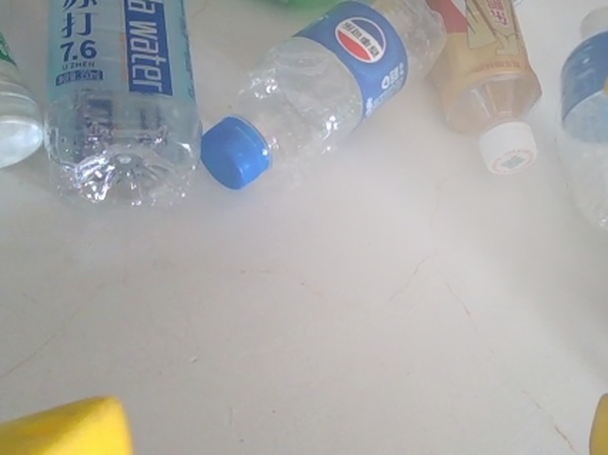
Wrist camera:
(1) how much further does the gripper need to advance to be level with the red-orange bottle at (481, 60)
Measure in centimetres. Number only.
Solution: 25.9
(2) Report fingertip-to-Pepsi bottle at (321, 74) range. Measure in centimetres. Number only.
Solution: 19.6
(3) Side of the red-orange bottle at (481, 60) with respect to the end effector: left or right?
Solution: right
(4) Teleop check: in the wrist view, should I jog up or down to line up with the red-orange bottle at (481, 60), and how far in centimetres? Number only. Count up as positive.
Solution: +1.3
